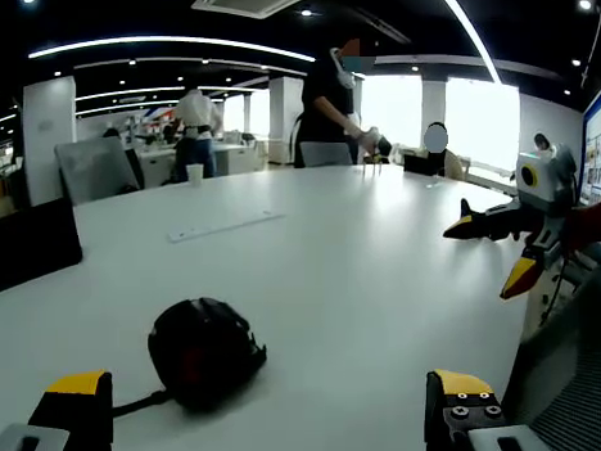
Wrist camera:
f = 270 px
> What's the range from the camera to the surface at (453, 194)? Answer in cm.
117.0 cm
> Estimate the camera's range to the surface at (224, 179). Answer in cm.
115.0 cm
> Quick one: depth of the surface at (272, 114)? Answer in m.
5.796 m
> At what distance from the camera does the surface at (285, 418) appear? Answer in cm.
18.4 cm
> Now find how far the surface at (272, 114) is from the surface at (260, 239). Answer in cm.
587.0 cm
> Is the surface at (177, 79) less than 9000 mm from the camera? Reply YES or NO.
YES
